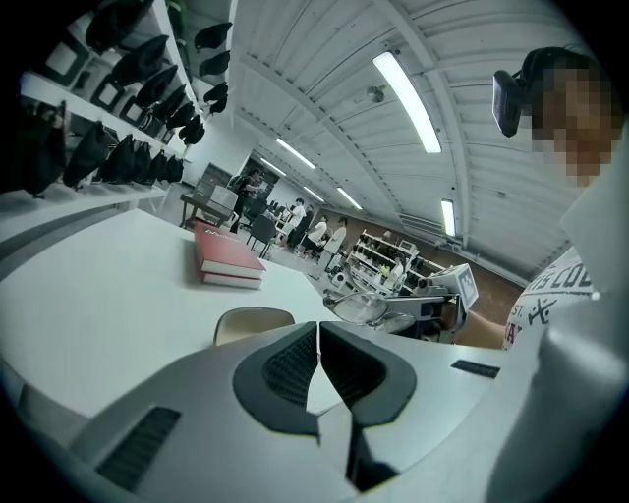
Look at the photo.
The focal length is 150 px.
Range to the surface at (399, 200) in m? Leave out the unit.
3.51

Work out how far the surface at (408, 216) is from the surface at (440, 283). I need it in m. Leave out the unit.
4.23

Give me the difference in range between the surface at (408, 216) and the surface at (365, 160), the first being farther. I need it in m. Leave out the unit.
0.89

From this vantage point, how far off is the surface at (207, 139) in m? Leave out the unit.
3.17

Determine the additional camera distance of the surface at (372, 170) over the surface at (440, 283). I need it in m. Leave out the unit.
2.69

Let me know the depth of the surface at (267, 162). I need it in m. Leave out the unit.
4.39

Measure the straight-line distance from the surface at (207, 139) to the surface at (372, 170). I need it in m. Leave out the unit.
4.65

